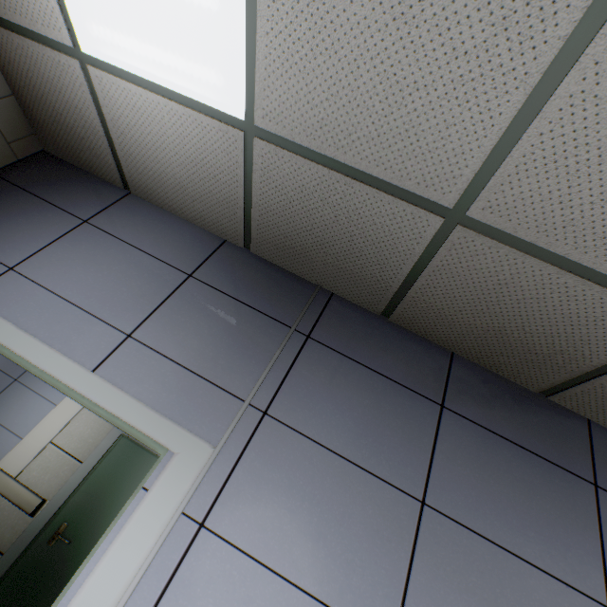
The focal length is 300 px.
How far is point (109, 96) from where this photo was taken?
64.7 inches

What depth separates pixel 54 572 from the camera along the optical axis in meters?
3.27

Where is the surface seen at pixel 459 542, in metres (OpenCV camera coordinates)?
(0.67, 1.02, 1.30)

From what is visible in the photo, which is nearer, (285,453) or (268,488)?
(268,488)

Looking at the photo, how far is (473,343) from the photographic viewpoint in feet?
5.66

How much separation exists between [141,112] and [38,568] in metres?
4.65

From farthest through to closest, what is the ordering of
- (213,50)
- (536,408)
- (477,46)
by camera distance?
(536,408) > (213,50) > (477,46)

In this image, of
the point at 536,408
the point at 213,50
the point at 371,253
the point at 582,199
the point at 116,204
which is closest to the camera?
the point at 582,199

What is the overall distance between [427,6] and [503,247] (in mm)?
876

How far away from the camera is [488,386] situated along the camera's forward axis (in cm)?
175

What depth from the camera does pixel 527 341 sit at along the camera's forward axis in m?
1.55

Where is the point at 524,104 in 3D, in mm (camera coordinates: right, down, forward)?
(687, -617, 942)

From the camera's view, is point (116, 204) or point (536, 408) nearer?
point (536, 408)

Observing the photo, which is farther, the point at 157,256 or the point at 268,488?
the point at 157,256

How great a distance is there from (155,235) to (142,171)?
1.36 ft

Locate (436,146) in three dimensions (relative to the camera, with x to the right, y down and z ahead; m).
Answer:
(0.49, -0.58, 1.12)

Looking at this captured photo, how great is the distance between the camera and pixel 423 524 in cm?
131

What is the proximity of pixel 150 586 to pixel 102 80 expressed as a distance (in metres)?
2.29

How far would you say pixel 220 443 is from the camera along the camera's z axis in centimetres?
135

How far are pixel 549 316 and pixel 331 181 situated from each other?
46.4 inches

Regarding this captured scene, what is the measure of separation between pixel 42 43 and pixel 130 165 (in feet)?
2.16

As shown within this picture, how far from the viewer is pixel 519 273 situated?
1315 mm

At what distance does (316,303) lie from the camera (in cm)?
189
